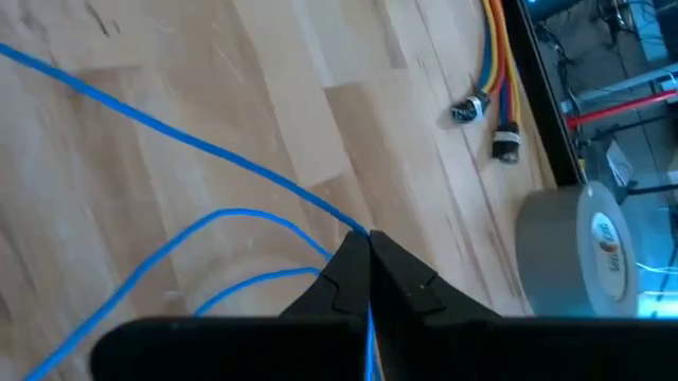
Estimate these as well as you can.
If I'm looking through this camera, how far away is the surface at (340,66) (centimetres)? Roughly is fine.
22 centimetres.

How much distance separates the camera from the surface at (291,24) (centimetres)? Roughly is fine.
20 centimetres.

Any idea how far the surface at (340,66) is from the surface at (602,85) (centimetres)? Roughly is fine.
344 centimetres.

What is the depth value of the surface at (567,207) (centimetres)? Roughly is fine.
29 centimetres.

please estimate depth for the surface at (602,85)
Give it in centimetres. Roughly is fine.
278 centimetres.

Where along the depth axis is the surface at (612,69), counting from the camera (centimetres)? Roughly is fine.
279 centimetres.

